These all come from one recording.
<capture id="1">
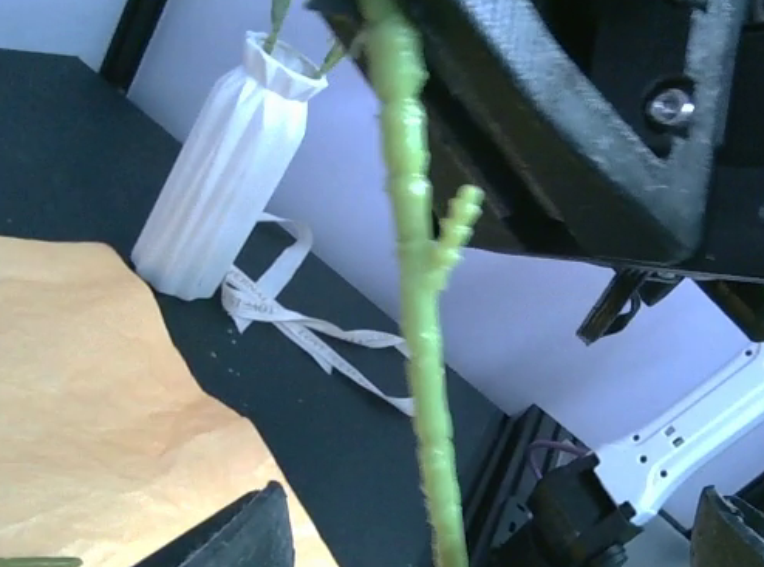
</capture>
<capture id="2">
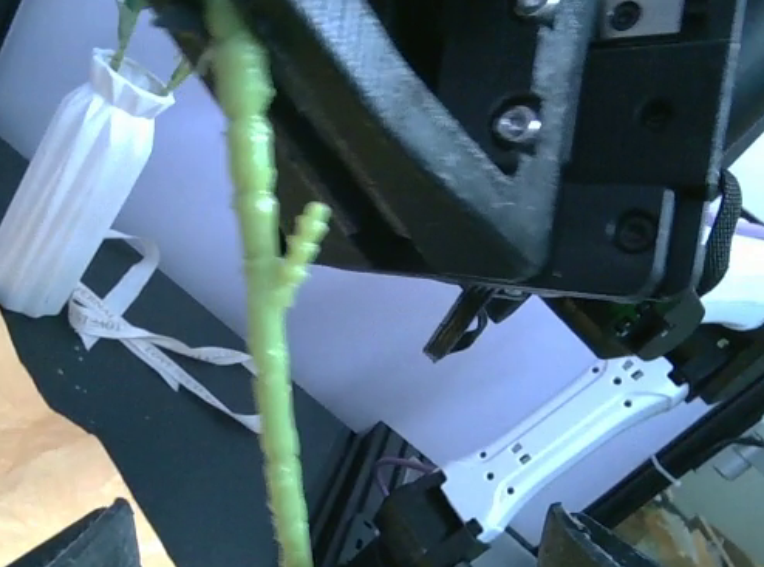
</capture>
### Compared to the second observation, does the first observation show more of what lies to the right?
no

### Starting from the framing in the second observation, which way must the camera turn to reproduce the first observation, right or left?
left

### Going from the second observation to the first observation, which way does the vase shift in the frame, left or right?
right

